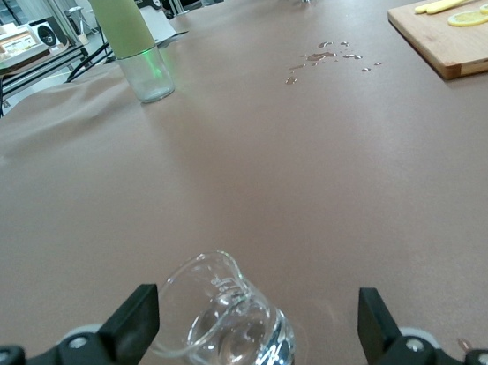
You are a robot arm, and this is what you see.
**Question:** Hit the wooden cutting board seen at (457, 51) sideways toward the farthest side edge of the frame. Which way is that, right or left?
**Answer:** left

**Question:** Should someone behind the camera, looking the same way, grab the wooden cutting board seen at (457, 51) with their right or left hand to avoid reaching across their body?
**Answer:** right

